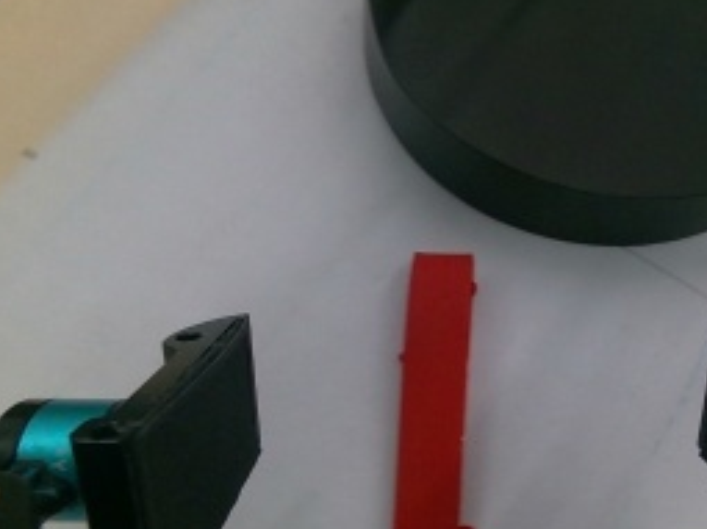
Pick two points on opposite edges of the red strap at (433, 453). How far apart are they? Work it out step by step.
Actual size ~ 1.6 cm
Edge pixels: (398, 452), (462, 455)
Size in pixels = sqrt((462 - 398)**2 + (455 - 452)**2) = 64 px
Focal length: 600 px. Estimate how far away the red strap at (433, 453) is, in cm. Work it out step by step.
Distance = focal length * actual size / size in pixels = 600 * 1.6 / 64 = 15.0 cm
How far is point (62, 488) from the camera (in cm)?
7.3
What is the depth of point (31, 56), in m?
0.22
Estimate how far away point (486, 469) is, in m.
0.15
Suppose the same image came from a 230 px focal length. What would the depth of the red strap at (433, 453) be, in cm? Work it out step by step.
Distance = focal length * actual size / size in pixels = 230 * 1.6 / 64 = 5.8 cm
